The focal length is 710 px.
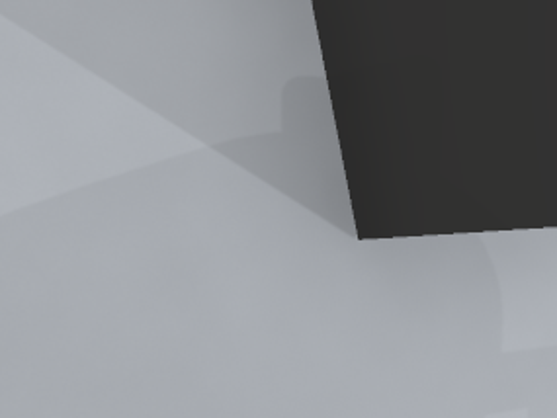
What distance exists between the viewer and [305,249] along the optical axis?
0.631 ft

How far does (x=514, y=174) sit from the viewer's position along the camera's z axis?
0.132 m

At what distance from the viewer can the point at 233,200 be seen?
186mm

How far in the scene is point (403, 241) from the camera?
0.666ft
